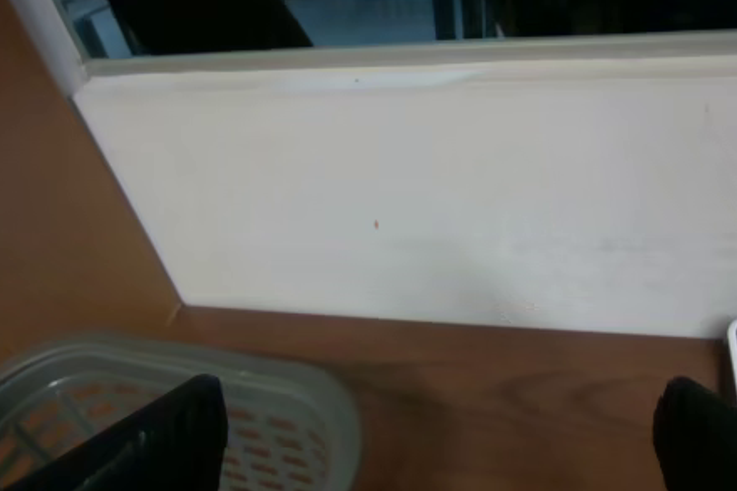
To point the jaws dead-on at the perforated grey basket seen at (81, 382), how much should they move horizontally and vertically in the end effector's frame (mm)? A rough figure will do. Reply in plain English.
To center the perforated grey basket seen at (81, 382) on the tool axis, the gripper moves 277 mm left and 231 mm down.
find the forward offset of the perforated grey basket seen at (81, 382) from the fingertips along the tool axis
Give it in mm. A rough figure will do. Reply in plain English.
The forward offset of the perforated grey basket seen at (81, 382) from the gripper's fingertips along the tool axis is 248 mm.
